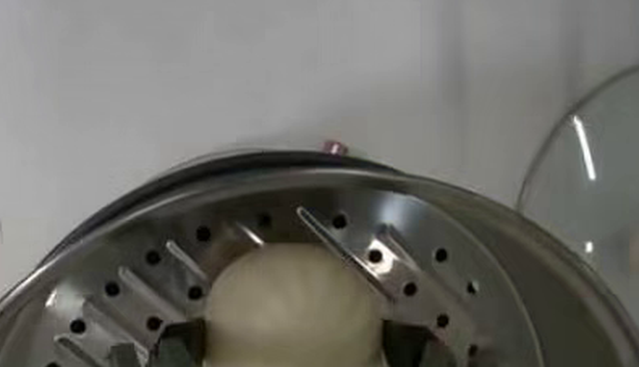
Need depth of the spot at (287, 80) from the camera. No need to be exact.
38 centimeters

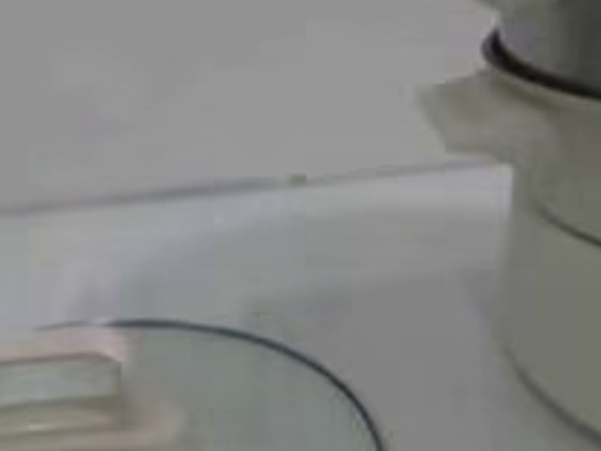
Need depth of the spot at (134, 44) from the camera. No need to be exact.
69 centimeters

